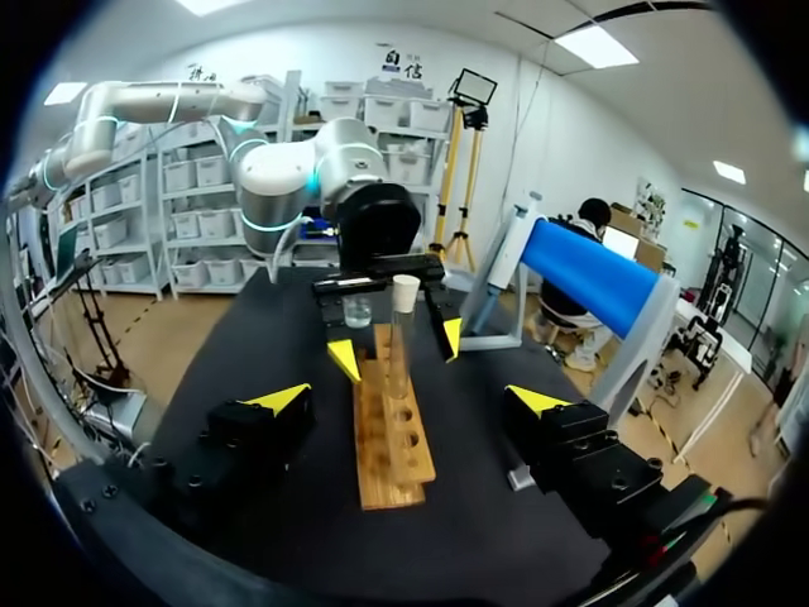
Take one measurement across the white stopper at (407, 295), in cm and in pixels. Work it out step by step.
Actual size ≈ 3.1 cm
Endpoints: (407, 275), (407, 312)
Size in pixels = 312 - 275 = 37 px
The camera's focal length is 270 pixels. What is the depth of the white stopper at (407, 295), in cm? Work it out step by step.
Distance = focal length · actual size / size in pixels = 270 · 3.1 / 37 = 22.6 cm
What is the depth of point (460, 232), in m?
2.115
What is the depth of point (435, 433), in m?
0.320
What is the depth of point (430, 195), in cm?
227.3
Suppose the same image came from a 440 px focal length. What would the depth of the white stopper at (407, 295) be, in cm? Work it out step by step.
Distance = focal length · actual size / size in pixels = 440 · 3.1 / 37 = 36.9 cm
